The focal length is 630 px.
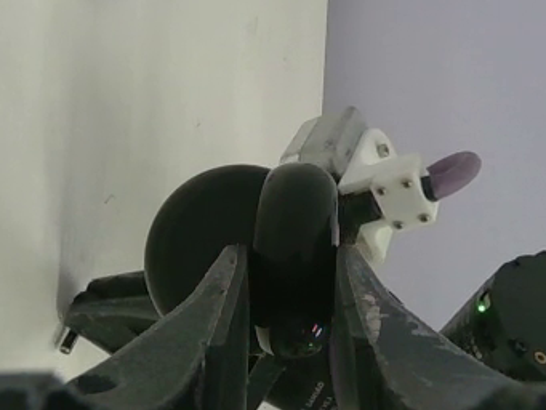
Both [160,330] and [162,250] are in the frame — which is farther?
[162,250]

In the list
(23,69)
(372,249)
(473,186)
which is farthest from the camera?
(473,186)

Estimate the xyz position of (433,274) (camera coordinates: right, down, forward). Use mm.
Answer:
(222, 96, 860)

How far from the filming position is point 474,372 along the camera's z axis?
0.255 feet

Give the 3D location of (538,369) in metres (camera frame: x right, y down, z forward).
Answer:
(0.085, 0.053, 0.199)

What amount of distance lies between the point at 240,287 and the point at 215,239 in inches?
1.88

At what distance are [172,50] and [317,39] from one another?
40.9 centimetres

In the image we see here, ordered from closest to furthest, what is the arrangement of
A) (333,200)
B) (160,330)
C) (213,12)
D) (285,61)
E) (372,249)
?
(160,330), (333,200), (372,249), (213,12), (285,61)

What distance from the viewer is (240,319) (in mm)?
117

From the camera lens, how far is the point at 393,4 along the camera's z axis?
87.1 centimetres

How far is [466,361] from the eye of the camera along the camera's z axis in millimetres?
83

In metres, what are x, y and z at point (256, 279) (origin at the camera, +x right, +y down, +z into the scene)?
(-0.004, 0.017, 0.145)

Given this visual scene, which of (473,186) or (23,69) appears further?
(473,186)

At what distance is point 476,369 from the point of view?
0.080 meters

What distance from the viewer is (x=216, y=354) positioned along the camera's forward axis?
87 millimetres

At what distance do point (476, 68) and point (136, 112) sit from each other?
59.8 cm

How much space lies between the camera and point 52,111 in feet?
0.990

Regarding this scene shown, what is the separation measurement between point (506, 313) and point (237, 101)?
1.194ft

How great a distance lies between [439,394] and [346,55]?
2.837 feet

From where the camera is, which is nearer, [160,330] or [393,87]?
[160,330]

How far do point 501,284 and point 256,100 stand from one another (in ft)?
1.293

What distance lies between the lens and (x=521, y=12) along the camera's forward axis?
814 mm

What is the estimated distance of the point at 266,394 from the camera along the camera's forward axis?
264mm
